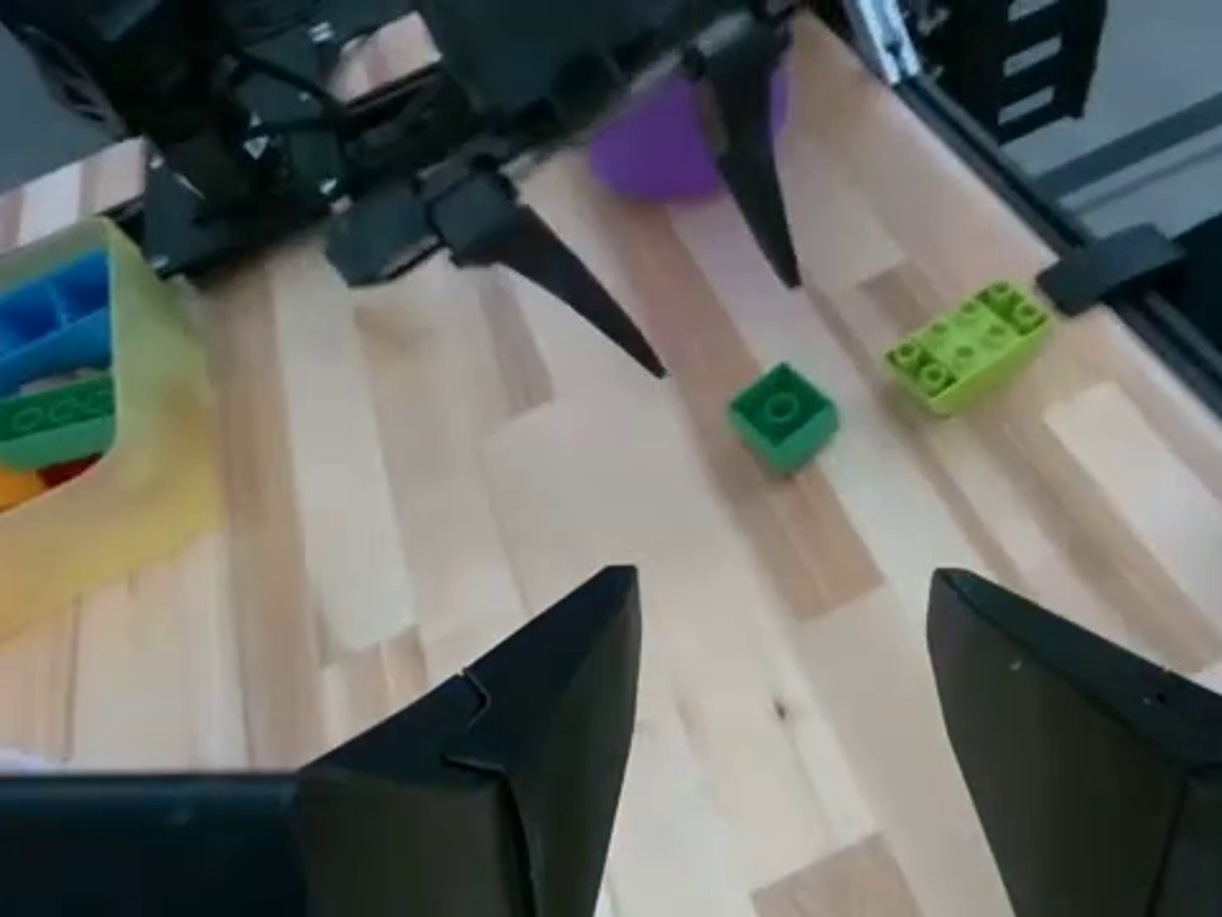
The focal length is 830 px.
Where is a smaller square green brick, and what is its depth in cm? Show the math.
Pixel: (782, 416)
Edge pixels: (751, 384), (819, 453)
Size in pixels = √((819 - 751)² + (453 - 384)²) = 97 px
Physical size ≈ 4.0 cm
Distance = focal length · physical size / size in pixels = 830 · 4.0 / 97 = 34.2 cm
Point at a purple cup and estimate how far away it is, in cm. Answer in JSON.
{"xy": [653, 164], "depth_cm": 41.0}
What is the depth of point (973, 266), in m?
0.378
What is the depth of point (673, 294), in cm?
40.9
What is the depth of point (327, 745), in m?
0.322
